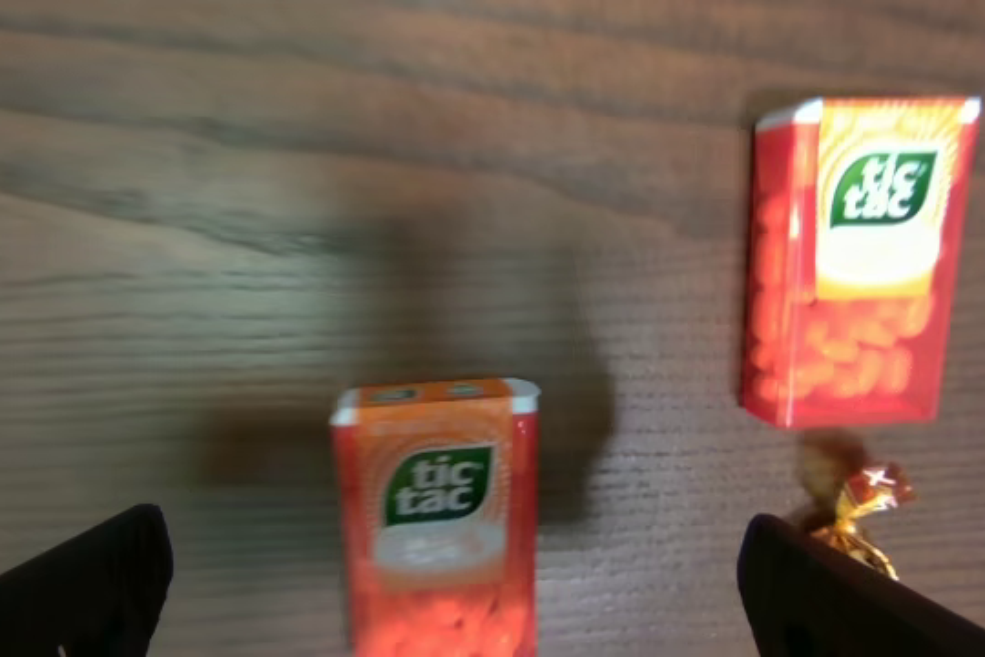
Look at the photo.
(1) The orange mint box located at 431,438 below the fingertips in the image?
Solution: No.
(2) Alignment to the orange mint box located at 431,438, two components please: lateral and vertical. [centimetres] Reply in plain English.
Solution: 0.3 centimeters to the left and 0.7 centimeters up, then it's aligned.
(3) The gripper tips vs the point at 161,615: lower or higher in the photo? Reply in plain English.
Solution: In the photo, the gripper tips appear higher than the point at 161,615.
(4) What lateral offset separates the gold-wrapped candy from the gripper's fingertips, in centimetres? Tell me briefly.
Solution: Roughly 9.6 centimeters to the right for the gold-wrapped candy.
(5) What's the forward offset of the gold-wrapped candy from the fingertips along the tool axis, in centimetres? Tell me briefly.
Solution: Around 3.8 centimeters to go.
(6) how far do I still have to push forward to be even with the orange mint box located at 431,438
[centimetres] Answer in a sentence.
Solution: The orange mint box located at 431,438 is 2.0 centimeters ahead.
